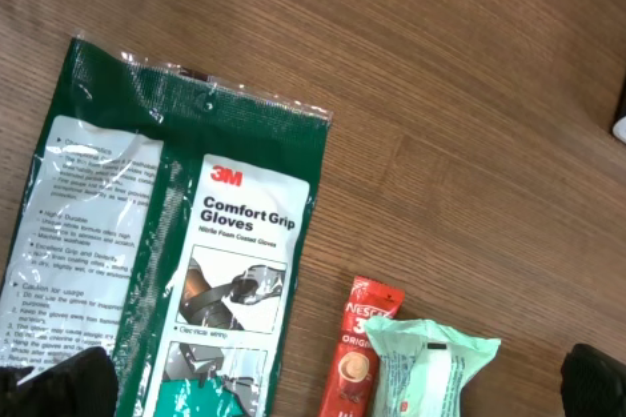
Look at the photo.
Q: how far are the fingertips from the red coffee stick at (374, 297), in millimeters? 158 mm
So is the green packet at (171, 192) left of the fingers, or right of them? left
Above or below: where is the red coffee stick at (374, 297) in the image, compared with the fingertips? above
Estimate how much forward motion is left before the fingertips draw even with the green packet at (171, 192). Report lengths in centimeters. 12.5 cm
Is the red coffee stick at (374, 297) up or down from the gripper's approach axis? down
